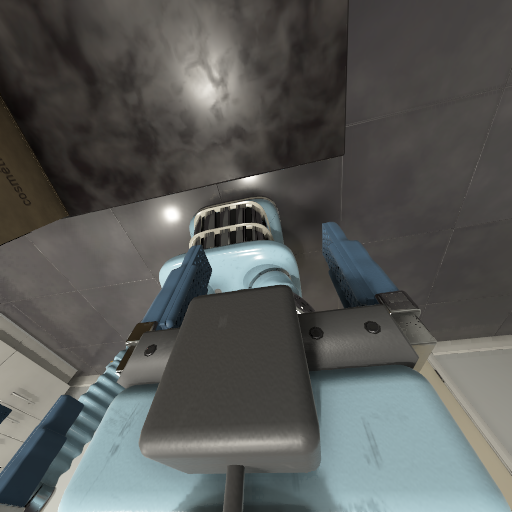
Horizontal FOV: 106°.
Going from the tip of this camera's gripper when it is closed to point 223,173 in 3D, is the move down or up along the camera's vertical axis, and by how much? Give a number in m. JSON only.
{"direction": "up", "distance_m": 0.117}

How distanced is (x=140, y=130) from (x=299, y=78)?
21.4 cm

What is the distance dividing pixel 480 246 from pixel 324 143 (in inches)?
58.15

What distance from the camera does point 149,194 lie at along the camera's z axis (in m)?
0.307

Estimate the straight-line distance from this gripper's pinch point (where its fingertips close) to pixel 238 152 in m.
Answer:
0.183

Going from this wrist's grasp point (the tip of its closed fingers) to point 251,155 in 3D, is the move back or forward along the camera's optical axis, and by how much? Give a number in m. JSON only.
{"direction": "forward", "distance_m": 0.116}

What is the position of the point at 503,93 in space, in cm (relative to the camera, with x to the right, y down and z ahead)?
(96.7, -63.5, 75.3)

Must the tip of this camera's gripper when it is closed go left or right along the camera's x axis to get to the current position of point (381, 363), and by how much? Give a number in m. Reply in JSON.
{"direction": "right", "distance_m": 0.030}

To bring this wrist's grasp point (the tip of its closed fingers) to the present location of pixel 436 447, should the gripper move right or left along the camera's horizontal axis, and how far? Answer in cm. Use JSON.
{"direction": "right", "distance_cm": 3.1}

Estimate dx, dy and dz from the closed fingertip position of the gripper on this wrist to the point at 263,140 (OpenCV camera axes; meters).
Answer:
(0.005, -0.152, 0.105)

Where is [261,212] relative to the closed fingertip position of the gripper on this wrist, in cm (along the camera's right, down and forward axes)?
(1.9, -18.7, 69.8)

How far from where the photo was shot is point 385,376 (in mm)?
51

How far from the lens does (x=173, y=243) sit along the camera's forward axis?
3.770 feet

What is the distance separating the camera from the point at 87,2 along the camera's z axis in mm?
201

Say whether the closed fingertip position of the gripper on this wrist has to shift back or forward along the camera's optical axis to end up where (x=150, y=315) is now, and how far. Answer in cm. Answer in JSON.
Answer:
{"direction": "back", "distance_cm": 5.7}

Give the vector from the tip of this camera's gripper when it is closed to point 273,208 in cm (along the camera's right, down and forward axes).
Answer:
(7.5, -21.3, 72.9)

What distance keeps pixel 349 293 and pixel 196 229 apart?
810 mm

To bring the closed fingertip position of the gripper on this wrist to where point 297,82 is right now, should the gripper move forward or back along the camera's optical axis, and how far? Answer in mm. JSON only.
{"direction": "forward", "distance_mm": 73}

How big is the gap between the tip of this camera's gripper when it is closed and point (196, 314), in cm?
11.0

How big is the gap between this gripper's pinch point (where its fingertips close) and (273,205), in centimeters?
79.3
